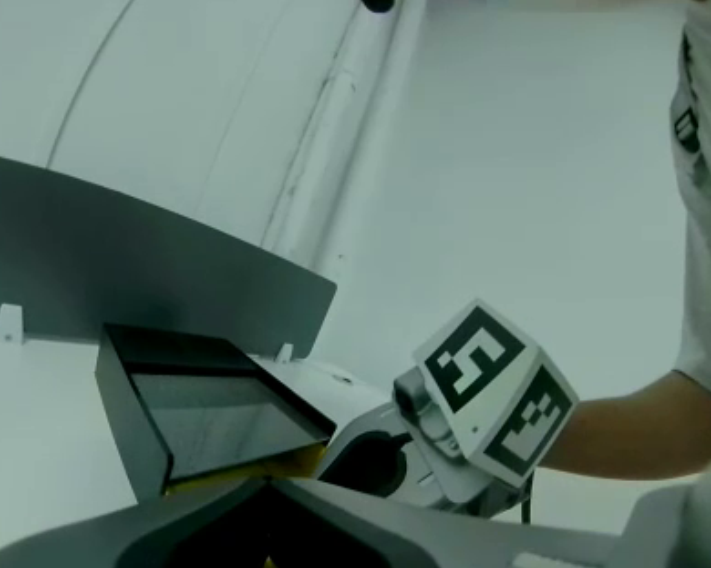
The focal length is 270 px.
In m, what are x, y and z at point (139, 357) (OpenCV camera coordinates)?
(-0.218, 0.070, 0.216)

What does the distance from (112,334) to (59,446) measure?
146mm

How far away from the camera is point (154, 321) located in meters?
0.383

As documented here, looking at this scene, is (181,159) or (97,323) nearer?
(97,323)

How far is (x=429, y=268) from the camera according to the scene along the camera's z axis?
36.22 inches

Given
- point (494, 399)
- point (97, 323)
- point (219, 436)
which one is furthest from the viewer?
point (97, 323)

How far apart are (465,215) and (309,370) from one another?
0.686m

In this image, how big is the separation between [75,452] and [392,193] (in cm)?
108.2

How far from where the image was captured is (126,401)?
0.521ft

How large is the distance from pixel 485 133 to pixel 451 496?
3.658ft

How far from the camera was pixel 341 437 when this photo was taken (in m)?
0.208

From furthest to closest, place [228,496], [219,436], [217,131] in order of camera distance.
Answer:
[217,131], [219,436], [228,496]

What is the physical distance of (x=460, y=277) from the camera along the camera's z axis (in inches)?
34.60

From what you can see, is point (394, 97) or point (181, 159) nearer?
point (181, 159)

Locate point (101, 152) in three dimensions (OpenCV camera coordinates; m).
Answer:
(-0.414, -0.264, 0.341)

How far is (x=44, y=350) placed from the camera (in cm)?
21.5

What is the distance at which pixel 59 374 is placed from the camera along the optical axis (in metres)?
0.196

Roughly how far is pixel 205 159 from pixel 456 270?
751 mm

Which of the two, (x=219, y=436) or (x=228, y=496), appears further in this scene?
(x=219, y=436)

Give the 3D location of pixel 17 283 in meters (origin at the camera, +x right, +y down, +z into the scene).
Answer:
(-0.429, -0.030, 0.191)

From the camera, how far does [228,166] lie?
56.8 centimetres

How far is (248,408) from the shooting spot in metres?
0.258

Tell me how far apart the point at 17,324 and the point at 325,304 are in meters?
0.686
